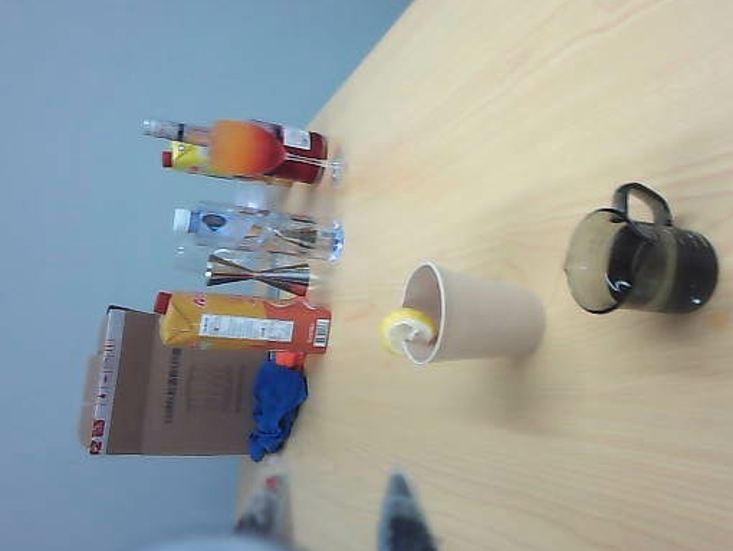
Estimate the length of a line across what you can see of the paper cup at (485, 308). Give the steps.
Actual size ≈ 9.2 cm
Edge pixels: (425, 312), (542, 305)
Size in pixels = √((542 - 425)² + (312 - 305)²) = 117 px
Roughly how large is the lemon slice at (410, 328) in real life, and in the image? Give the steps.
Actual size ≈ 4.2 cm
Edge pixels: (383, 338), (433, 320)
Size in pixels = √((433 - 383)² + (338 - 320)²) = 53 px
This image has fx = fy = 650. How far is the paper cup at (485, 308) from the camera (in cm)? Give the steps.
Depth = focal length × actual size / size in pixels = 650 × 9.2 / 117 = 51.1 cm
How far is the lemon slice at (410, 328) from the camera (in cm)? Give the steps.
Depth = focal length × actual size / size in pixels = 650 × 4.2 / 53 = 51.5 cm
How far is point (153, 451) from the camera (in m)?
1.169
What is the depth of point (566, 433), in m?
0.463
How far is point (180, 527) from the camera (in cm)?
181.6
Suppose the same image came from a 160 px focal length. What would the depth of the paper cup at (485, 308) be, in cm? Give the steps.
Depth = focal length × actual size / size in pixels = 160 × 9.2 / 117 = 12.6 cm
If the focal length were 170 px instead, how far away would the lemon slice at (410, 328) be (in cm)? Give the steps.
Depth = focal length × actual size / size in pixels = 170 × 4.2 / 53 = 13.5 cm
